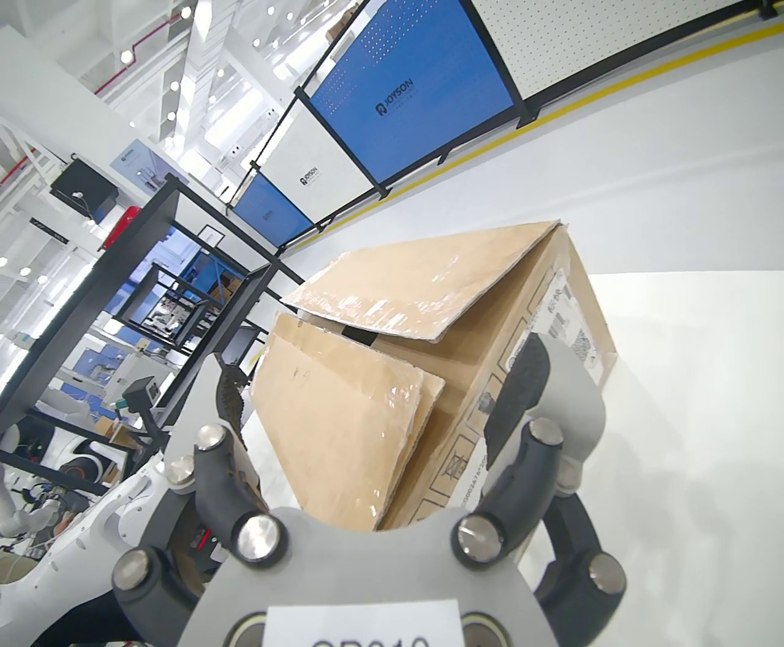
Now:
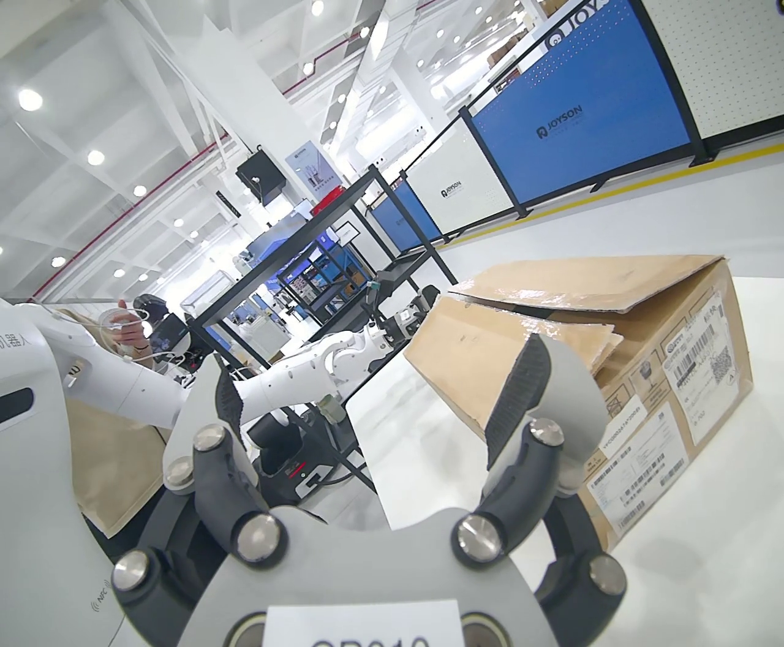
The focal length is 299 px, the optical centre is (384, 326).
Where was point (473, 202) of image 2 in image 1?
[336, 186]
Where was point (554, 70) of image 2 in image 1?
[386, 44]
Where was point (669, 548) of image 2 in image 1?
out of view
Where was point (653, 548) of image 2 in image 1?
out of view
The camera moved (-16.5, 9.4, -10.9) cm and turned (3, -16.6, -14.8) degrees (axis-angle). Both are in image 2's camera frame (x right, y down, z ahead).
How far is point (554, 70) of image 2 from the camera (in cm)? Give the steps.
Match in image 1: (386, 44)
Lens distortion: too large to triangulate
Estimated depth ≈ 181.5 cm
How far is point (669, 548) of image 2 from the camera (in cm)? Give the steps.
Match in image 1: out of view, so can't triangulate
Estimated depth ≈ 24.0 cm
